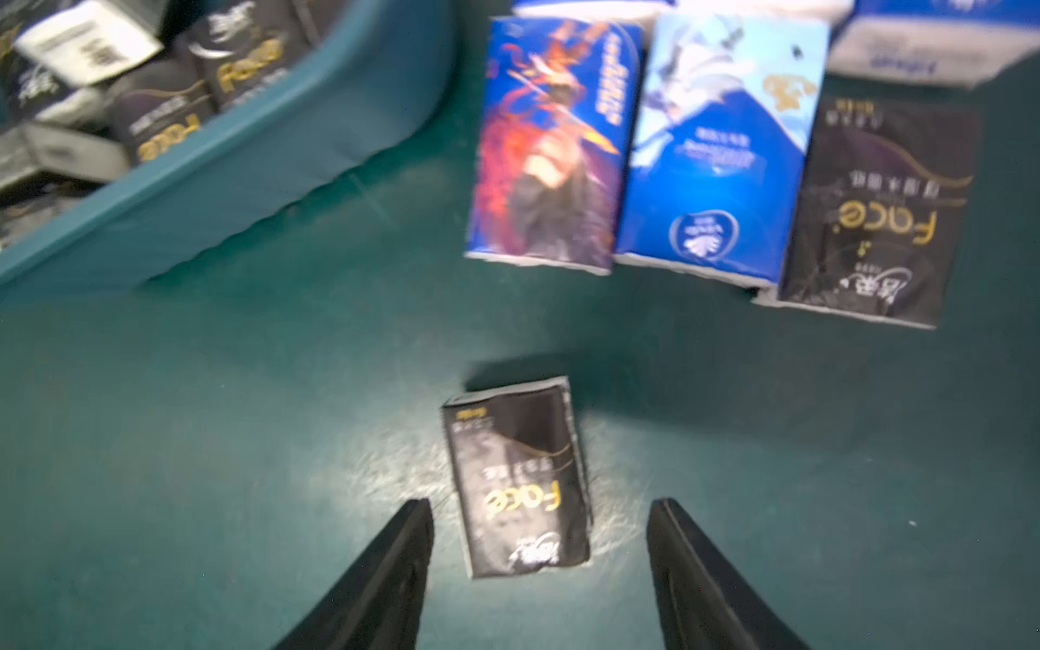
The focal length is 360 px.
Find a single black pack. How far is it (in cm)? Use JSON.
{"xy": [520, 478], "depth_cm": 13.5}
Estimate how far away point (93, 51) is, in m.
0.139
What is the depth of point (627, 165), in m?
0.125
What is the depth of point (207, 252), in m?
0.178
